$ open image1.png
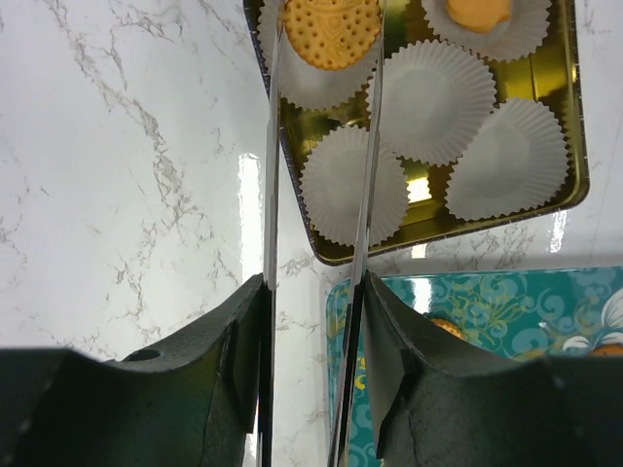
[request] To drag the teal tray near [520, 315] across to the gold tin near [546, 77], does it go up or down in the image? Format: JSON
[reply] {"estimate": "up"}
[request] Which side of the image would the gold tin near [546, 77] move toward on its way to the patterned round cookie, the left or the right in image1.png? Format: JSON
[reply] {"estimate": "left"}
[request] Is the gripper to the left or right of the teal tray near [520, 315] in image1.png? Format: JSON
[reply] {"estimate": "left"}
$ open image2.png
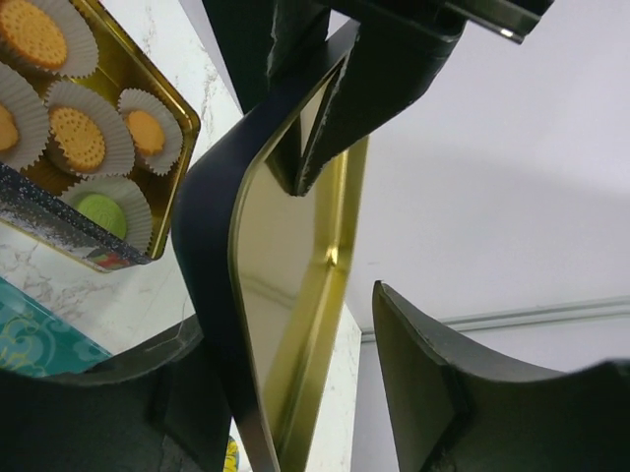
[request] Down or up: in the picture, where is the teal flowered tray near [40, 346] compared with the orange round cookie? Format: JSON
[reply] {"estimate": "down"}
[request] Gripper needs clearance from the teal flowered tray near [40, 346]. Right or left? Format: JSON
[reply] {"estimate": "right"}
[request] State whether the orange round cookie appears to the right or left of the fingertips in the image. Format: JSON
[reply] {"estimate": "left"}
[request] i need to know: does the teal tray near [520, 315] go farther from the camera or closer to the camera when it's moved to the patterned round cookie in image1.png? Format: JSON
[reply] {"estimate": "closer"}
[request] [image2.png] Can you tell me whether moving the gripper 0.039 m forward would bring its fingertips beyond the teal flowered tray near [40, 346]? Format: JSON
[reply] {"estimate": true}
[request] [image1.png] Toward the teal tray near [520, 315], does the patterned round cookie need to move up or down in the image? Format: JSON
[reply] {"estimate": "down"}
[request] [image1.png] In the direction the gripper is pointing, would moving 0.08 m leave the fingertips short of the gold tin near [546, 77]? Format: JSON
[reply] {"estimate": true}
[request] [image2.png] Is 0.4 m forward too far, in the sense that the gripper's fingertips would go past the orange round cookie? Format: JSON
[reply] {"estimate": true}
